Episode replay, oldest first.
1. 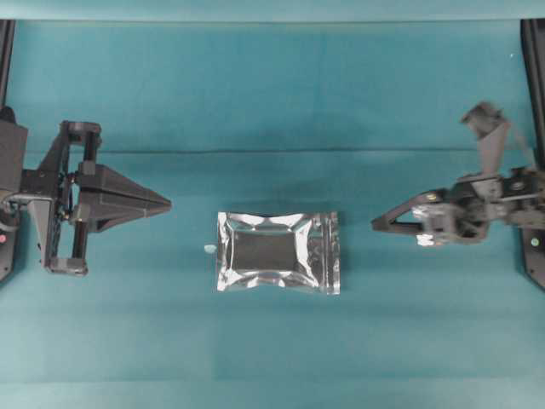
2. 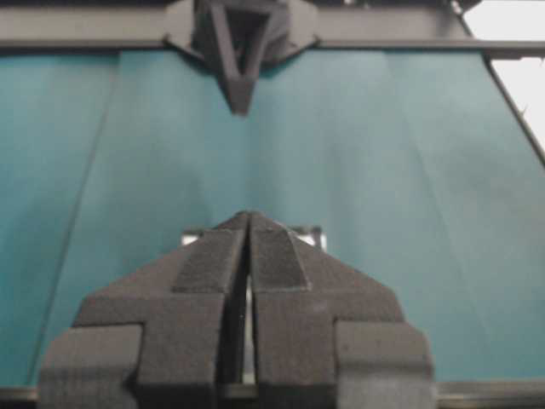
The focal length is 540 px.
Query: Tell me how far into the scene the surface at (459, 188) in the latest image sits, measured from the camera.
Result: approx. 21.1 inches
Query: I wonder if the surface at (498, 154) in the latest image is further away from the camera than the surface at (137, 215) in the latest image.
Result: yep
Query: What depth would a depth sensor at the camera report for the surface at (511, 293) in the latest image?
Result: approx. 17.6 inches
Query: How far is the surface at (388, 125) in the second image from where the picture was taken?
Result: approx. 23.3 inches
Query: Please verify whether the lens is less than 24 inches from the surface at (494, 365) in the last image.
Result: yep
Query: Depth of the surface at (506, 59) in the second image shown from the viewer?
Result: approx. 29.8 inches
